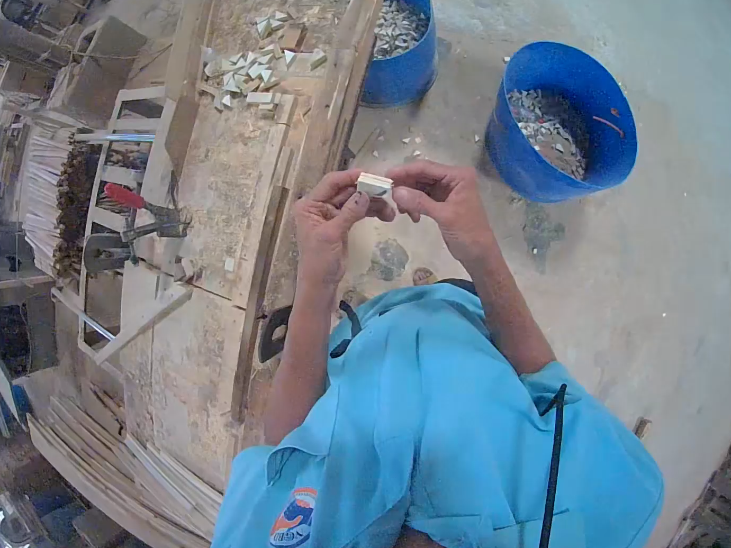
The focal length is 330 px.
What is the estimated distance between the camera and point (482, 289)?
375mm

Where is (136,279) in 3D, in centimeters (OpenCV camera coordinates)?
(-65.3, 2.3, 76.3)

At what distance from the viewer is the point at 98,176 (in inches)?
39.61

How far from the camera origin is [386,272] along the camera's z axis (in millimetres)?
1489

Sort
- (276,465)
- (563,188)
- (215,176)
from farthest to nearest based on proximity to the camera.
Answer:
(563,188)
(215,176)
(276,465)

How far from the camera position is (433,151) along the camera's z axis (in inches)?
55.24

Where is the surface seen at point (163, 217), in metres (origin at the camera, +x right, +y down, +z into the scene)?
(-0.464, -0.125, 0.636)

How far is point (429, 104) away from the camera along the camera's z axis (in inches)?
57.30

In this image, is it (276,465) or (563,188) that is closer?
(276,465)

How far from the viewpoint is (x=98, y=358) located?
2.732ft

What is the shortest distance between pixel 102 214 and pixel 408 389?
1.432 meters

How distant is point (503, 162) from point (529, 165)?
133mm

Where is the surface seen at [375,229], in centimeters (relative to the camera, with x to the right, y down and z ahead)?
(4.7, -21.7, 159.4)

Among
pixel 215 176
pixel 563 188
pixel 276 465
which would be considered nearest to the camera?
pixel 276 465

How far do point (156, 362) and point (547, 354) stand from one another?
3.110 ft

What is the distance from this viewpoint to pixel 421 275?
147.4cm

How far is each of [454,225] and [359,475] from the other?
9.67 inches

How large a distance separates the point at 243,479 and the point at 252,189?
1.864ft

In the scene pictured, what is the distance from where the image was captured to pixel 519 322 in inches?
14.36

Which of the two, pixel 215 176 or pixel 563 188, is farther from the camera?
pixel 563 188

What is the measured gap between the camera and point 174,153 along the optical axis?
25.96 inches

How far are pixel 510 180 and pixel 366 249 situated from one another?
77.5 centimetres
